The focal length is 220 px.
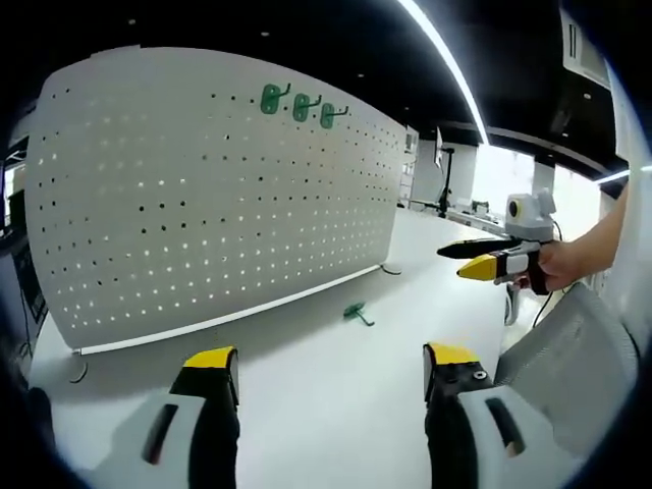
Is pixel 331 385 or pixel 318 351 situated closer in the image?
pixel 331 385

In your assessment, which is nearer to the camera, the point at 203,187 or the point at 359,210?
the point at 203,187

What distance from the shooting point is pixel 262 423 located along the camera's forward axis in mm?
153

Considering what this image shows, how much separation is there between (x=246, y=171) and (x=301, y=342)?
0.786 feet

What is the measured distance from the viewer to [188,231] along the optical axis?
8.58 inches

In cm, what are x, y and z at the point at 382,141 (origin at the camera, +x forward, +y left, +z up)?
(41.0, -11.5, 23.0)

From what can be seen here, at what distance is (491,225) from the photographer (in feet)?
8.663

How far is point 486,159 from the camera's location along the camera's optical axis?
3789 mm

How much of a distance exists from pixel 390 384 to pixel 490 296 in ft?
1.386

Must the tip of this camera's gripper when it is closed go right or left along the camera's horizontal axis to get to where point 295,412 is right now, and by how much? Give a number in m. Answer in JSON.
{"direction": "left", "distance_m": 0.031}

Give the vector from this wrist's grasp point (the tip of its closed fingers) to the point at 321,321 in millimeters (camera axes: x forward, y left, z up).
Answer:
(206, 9, -66)

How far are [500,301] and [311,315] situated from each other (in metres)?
0.492

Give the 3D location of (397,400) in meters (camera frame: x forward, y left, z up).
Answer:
(0.194, -0.080, -0.175)

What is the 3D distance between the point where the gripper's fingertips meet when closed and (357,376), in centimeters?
15.4

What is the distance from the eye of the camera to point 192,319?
24.8 centimetres

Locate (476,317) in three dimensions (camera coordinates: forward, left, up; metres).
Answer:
(0.358, -0.309, -0.144)

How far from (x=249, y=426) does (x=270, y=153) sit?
12.62 inches

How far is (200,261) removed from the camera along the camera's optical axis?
0.239 m

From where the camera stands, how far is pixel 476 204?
10.268 feet

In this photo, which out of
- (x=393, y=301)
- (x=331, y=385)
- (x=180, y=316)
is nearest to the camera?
(x=331, y=385)

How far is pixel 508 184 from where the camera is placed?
3.501 meters

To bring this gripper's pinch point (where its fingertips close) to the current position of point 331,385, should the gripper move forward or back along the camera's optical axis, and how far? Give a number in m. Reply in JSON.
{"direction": "forward", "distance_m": 0.090}

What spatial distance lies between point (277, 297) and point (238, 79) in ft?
1.099

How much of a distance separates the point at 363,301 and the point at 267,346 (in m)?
0.207

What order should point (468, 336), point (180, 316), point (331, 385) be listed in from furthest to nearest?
point (468, 336) > point (180, 316) > point (331, 385)

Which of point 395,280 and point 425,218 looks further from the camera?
point 425,218

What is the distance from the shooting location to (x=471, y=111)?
2483 millimetres
